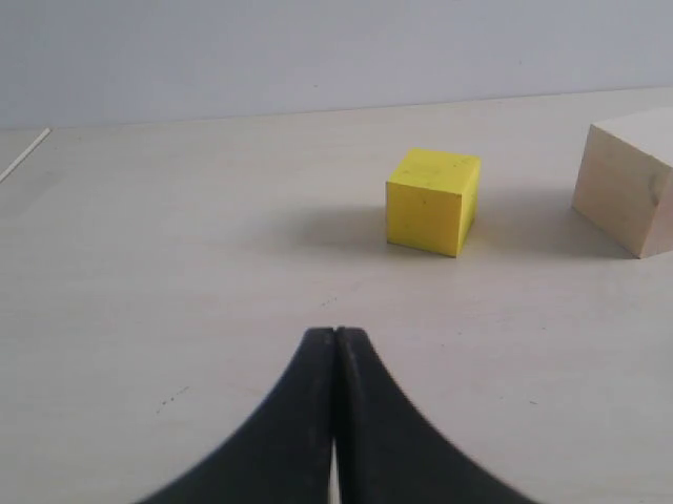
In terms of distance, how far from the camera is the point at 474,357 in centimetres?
33.0

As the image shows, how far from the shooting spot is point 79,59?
0.612 meters

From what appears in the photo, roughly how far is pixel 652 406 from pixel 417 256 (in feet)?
0.596

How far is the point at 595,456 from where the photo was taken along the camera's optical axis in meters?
0.273

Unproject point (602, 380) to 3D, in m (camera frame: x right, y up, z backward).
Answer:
(0.159, -0.090, -0.311)

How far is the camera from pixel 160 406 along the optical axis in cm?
31.6

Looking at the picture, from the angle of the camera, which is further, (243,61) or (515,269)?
(243,61)

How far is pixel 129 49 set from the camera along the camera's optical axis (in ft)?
1.990

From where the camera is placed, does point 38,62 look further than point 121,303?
Yes

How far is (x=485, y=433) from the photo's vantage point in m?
0.288

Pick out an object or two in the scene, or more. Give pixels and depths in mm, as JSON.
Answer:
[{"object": "large cube", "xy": [630, 184], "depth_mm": 388}, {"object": "yellow cube", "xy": [431, 201], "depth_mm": 389}]

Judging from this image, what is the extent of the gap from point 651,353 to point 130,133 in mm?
586

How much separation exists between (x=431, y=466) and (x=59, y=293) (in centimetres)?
41.0

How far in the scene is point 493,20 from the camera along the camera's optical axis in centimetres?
59.9

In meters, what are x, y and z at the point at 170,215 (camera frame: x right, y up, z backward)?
(-0.154, 0.012, -0.486)

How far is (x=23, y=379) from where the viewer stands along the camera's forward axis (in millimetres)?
340

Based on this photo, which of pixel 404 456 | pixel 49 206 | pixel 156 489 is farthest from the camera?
pixel 49 206

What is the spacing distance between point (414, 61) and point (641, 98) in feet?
0.911
